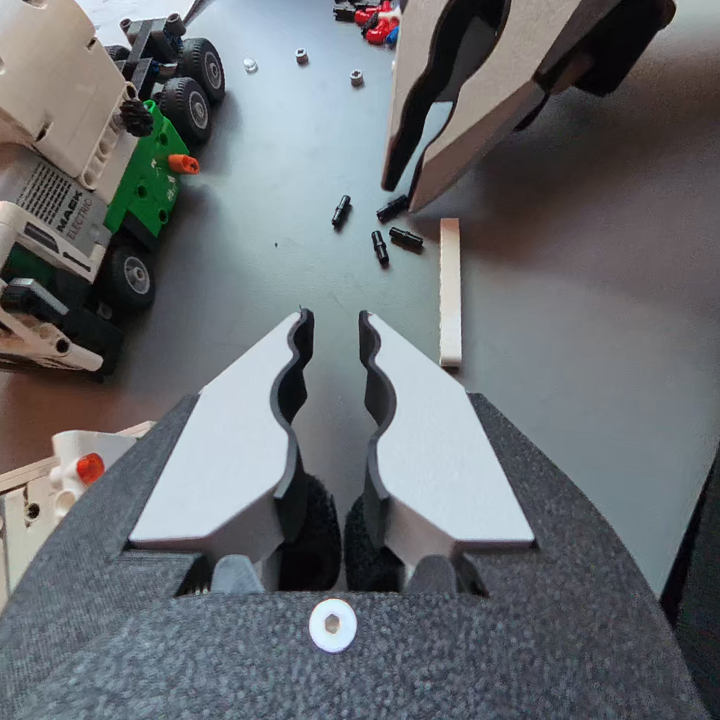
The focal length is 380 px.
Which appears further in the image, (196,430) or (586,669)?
(196,430)

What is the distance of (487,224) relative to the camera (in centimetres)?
18.2

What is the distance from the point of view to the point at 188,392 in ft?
0.553

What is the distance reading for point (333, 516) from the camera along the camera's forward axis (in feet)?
0.472

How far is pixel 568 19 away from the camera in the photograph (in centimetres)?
12.4

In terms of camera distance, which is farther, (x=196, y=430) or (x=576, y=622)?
(x=196, y=430)

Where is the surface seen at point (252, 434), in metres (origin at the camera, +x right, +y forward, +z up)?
(-0.024, 0.083, -0.016)

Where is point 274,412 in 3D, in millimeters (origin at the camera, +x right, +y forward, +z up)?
(-21, 89, -12)

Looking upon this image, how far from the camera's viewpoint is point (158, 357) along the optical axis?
0.176 metres

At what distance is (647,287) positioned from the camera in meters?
0.163

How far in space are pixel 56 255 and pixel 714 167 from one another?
273 mm

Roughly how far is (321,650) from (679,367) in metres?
0.164

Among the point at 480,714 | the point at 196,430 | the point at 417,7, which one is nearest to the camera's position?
the point at 480,714

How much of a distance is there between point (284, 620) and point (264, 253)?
0.171m

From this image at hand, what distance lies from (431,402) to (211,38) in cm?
30.7

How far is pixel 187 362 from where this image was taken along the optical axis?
0.174 meters

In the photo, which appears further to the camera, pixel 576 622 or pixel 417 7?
pixel 417 7

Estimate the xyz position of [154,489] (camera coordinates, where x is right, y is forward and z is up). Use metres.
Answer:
(-0.039, 0.069, -0.024)

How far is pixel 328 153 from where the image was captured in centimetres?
20.8

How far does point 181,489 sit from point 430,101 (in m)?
0.179

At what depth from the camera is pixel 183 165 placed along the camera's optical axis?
190 millimetres

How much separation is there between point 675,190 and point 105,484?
0.771 ft

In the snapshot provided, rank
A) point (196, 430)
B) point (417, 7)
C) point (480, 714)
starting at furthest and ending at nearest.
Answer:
point (417, 7)
point (196, 430)
point (480, 714)
